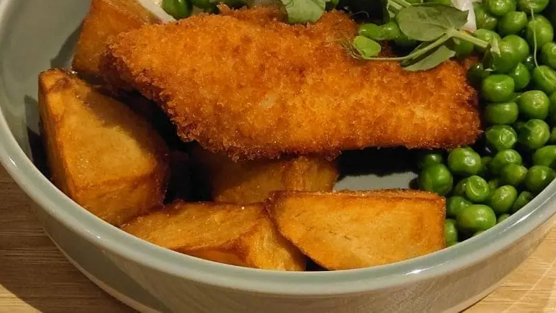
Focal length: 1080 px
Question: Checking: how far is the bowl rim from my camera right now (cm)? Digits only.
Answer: 29.0

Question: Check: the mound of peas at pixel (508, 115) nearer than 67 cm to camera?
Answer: Yes

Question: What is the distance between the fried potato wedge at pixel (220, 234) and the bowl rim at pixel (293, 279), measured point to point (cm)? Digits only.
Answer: 3.0

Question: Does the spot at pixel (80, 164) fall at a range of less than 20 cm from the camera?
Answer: No

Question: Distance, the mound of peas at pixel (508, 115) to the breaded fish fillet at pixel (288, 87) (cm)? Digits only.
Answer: 7.7

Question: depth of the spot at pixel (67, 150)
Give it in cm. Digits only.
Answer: 32.6

